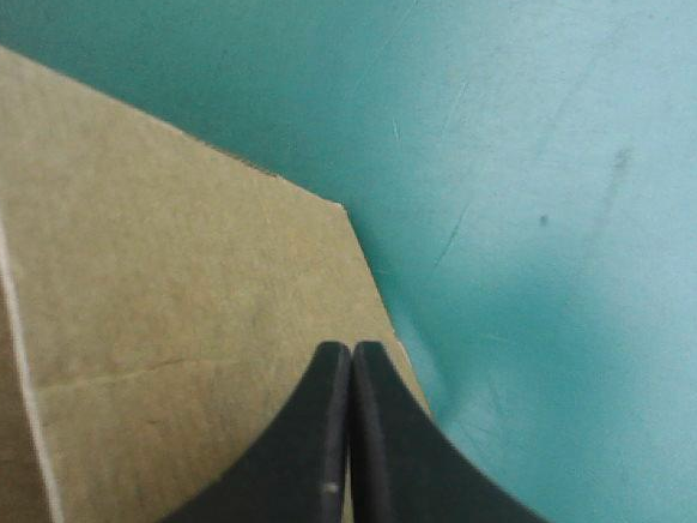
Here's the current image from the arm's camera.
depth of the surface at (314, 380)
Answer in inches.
4.0 in
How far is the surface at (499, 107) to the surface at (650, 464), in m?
0.156 m
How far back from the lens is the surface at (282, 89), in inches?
11.4 in
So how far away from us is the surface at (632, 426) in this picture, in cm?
24.1 cm
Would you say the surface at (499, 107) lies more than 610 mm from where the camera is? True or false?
False
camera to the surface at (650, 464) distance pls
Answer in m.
0.238 m
